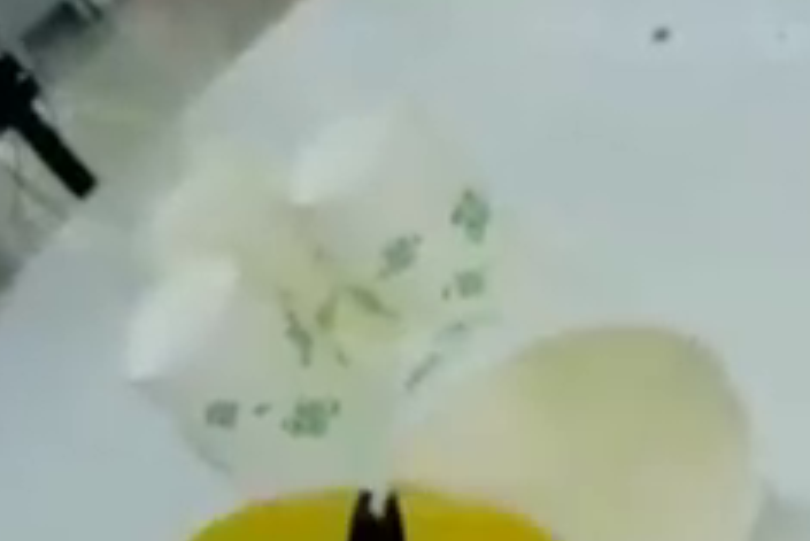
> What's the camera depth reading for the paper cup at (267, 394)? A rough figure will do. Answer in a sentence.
Looking through the camera, the paper cup at (267, 394) is about 8 in away.
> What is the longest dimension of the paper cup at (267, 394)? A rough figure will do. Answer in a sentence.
In real life, the paper cup at (267, 394) is about 4 in long.
